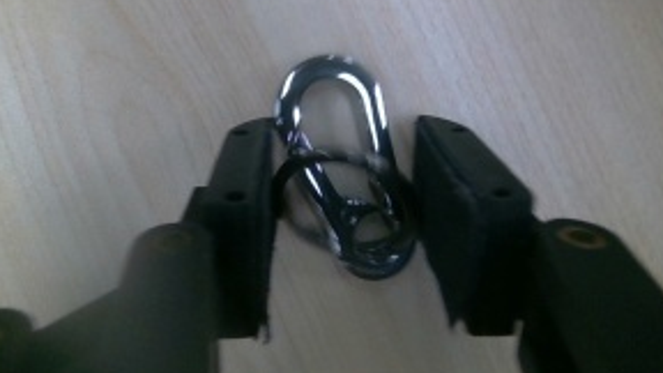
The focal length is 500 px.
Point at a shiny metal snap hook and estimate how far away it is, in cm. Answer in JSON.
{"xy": [374, 259], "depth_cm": 10.7}
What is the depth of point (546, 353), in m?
0.062
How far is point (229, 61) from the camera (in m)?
0.112
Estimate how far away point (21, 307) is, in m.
0.118
